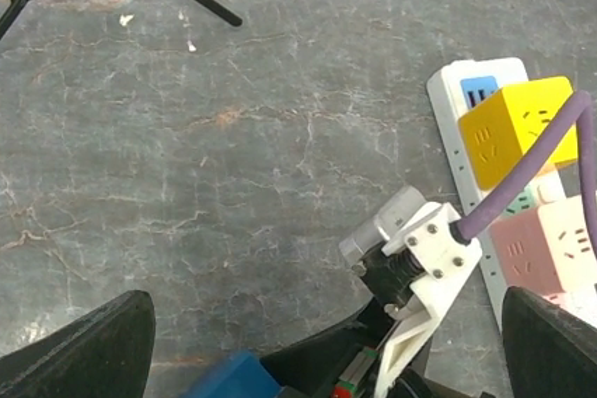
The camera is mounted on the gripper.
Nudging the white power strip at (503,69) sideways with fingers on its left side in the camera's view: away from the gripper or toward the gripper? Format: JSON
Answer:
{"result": "away from the gripper"}
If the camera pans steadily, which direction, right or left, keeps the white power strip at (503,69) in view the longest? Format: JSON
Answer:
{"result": "right"}
